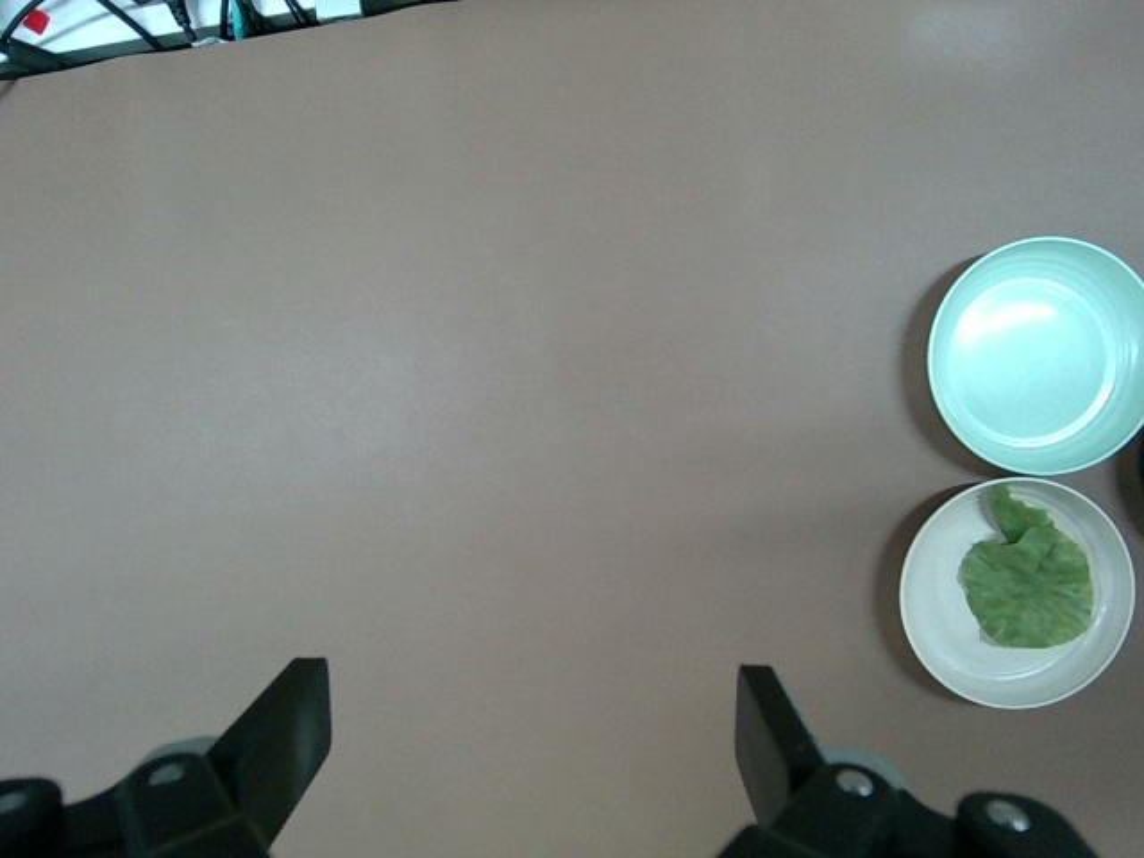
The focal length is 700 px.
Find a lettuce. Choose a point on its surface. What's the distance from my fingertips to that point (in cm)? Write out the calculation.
Where the fingertips would meet: at (534, 698), depth: about 16.4 cm
Lettuce: at (1026, 587), depth: about 58.9 cm
Forward = object depth - fingertip depth = 58.9 - 16.4 = 42.5 cm
Right of the fingertips: about 39.6 cm
Down from the fingertips: about 6.7 cm
Total distance = sqrt(forward^2 + right^2 + down^2) = sqrt(42.5^2 + 39.6^2 + 6.7^2) = 58.5 cm
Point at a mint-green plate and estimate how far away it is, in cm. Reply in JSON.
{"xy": [1037, 356], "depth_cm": 59.0}
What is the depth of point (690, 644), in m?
0.61
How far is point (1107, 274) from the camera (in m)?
0.58
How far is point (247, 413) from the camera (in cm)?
60.1
